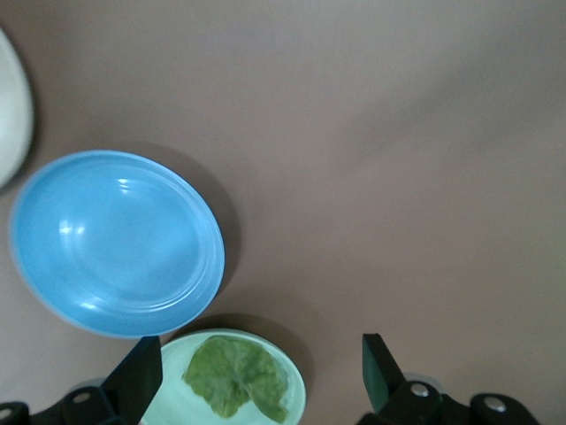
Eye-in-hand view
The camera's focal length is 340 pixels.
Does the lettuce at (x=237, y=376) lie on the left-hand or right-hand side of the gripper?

Left, as far as I can tell.

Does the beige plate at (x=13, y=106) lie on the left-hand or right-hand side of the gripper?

Left, as far as I can tell.

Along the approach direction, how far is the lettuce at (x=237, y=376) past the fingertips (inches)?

8.2 inches ahead.

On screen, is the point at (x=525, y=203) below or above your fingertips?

The point at (x=525, y=203) appears above the fingertips in the photo.

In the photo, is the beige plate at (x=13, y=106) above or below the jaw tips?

In the photo, the beige plate at (x=13, y=106) is above the jaw tips.

